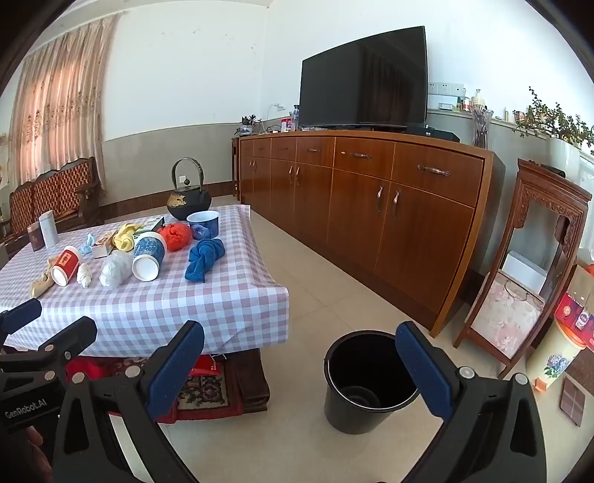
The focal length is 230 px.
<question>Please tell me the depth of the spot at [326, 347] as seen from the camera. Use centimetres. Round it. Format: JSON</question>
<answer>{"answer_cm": 80}</answer>
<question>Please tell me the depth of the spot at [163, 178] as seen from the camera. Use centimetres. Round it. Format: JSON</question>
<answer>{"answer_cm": 231}</answer>
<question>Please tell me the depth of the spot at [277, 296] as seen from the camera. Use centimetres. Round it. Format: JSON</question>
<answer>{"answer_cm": 36}</answer>
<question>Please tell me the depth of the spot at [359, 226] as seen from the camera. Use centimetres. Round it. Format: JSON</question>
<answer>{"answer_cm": 109}</answer>
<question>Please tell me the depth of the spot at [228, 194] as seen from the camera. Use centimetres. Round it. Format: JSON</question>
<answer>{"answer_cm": 286}</answer>
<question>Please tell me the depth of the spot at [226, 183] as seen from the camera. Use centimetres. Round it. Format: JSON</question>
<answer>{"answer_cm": 278}</answer>
